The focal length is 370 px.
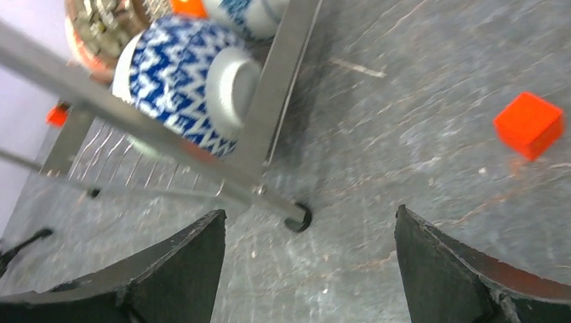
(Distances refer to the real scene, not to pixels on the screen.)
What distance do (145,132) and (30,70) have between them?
53mm

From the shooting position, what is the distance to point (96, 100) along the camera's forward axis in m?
0.176

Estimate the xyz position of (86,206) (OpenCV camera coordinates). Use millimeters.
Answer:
(-285, 66, 547)

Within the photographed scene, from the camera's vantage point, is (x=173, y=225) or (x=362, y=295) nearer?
(x=362, y=295)

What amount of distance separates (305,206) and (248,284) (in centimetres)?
7.9

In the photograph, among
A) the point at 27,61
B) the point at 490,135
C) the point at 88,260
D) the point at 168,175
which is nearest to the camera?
the point at 27,61

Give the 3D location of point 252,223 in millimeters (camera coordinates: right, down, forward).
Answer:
(-29, 56, 329)

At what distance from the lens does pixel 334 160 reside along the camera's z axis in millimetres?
301

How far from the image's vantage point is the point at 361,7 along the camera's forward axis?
1.190ft

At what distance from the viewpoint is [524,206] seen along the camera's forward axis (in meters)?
0.201

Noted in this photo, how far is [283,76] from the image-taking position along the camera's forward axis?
0.292 metres

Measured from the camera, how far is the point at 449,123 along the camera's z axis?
25.2 centimetres

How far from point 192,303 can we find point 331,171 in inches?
8.06

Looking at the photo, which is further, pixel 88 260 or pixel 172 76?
pixel 88 260

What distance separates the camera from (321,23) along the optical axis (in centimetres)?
39.2

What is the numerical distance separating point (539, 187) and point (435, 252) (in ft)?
0.488

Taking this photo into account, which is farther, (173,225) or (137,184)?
(137,184)

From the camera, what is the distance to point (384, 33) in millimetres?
328

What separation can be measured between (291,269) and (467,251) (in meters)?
0.202

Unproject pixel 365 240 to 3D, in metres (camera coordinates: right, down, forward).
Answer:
(0.057, 0.056, 0.254)

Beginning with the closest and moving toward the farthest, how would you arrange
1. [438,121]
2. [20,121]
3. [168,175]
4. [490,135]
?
[490,135] < [438,121] < [168,175] < [20,121]

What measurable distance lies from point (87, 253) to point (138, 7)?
312mm

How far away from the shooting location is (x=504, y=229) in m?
0.202
